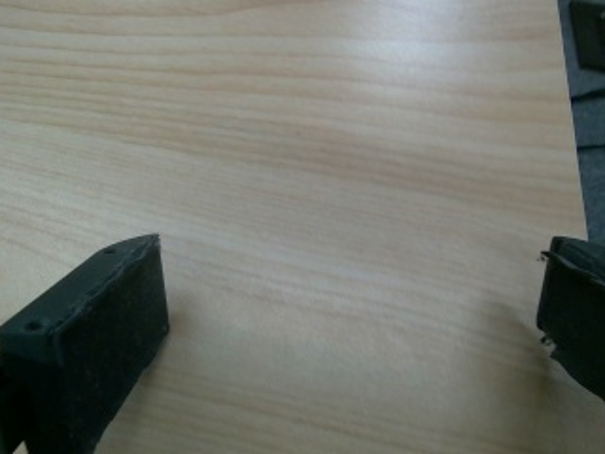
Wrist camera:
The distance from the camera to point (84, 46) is 14.6 centimeters.
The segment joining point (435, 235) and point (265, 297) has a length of 4.9 centimeters.
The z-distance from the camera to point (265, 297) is 10.3 centimeters.
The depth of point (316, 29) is 15.1 centimeters.
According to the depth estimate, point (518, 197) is 11.6 centimeters from the camera.
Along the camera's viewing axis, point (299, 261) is 10.7 centimeters out.
